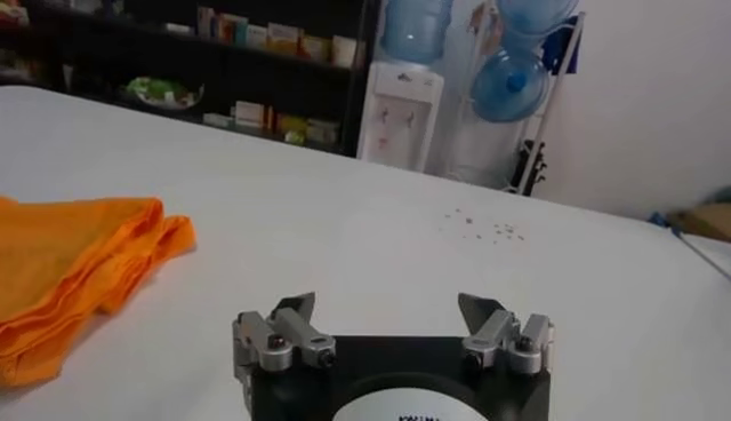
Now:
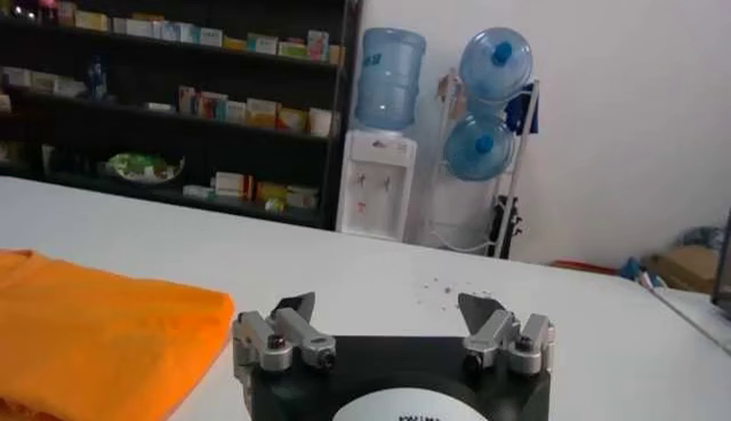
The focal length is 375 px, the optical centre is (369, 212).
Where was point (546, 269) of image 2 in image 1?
[571, 209]
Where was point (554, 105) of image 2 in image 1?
[597, 44]
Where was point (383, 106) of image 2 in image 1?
[411, 36]
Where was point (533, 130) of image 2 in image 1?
[571, 71]
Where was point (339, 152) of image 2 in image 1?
[362, 85]
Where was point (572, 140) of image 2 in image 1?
[611, 83]
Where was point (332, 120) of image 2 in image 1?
[357, 50]
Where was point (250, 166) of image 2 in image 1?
[270, 96]
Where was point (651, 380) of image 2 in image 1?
[670, 317]
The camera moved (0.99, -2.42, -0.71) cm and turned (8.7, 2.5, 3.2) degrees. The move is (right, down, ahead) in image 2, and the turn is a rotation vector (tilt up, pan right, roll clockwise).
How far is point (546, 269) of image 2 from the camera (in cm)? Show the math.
In image 1: (571, 209)
Lens distortion: small
Corrected for the turn = (571, 209) rotated by (-8.7, -2.5, -3.2) degrees = (553, 255)
Shift in y = 255 − 269 = -14 px
Pixels from centre = 255 − 212 = 43 px
Depth = (focal length × move down − pixels from centre × move ahead) / shift = (375 × (-2.42) − 43 × (-0.71)) / (-14) = (-907.5 − (-30.53)) / (-14) = -876.97 / (-14) = 62.6 cm
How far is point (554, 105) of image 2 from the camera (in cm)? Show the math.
In image 1: (597, 44)
Lens distortion: small
Corrected for the turn = (597, 44) rotated by (-8.7, -2.5, -3.2) degrees = (556, 101)
Shift in y = 101 − 105 = -4 px, too small to triangulate
Depth ≈ 179.4 cm
